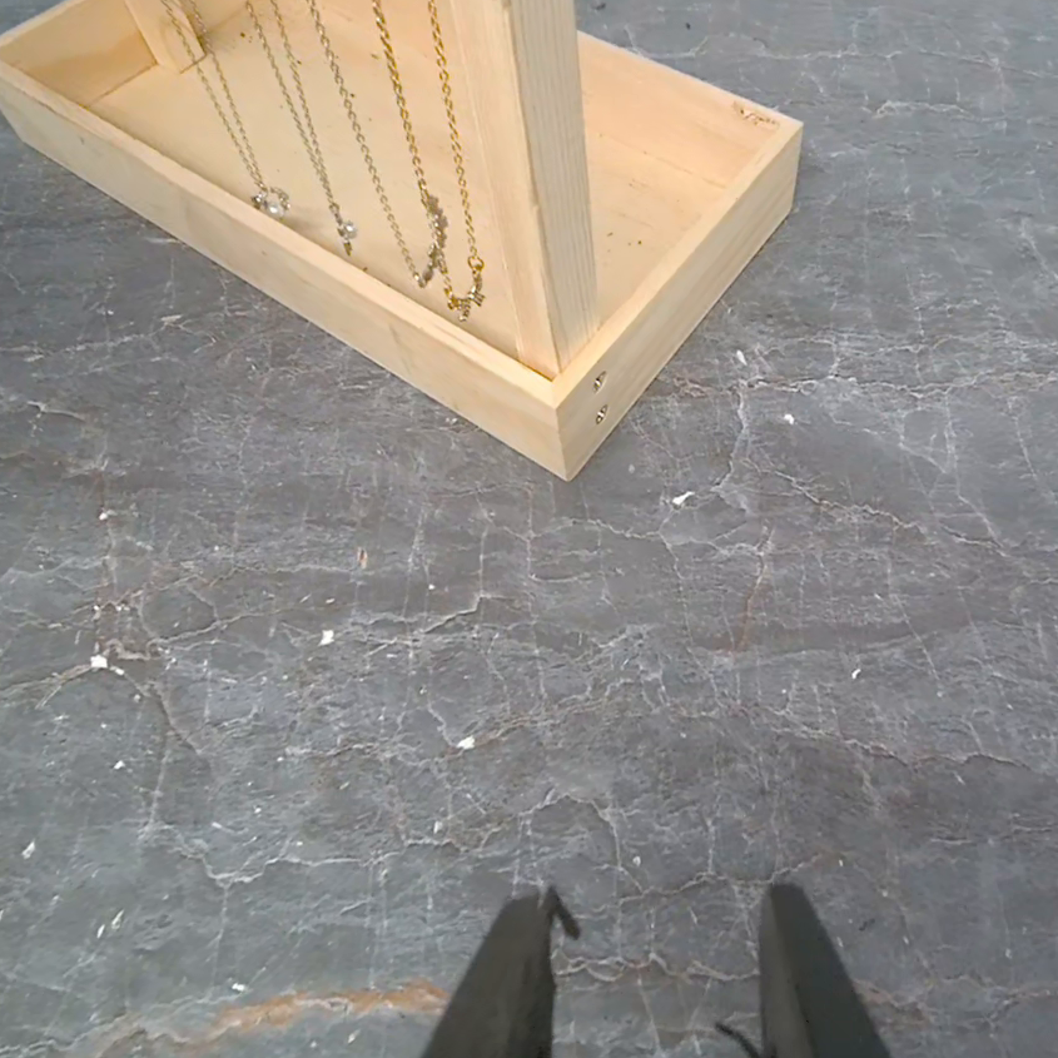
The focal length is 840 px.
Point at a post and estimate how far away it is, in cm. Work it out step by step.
Pixel: (535, 94)
Edge pixels: (459, 69), (578, 59)
Apparent span = √((578 - 459)² + (69 - 59)²) = 119 px
Real span ≈ 2.7 cm
Distance = focal length · real span / apparent span = 840 · 2.7 / 119 = 19.1 cm
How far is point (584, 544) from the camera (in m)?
0.27
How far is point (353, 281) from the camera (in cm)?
28.2
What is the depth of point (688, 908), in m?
0.21
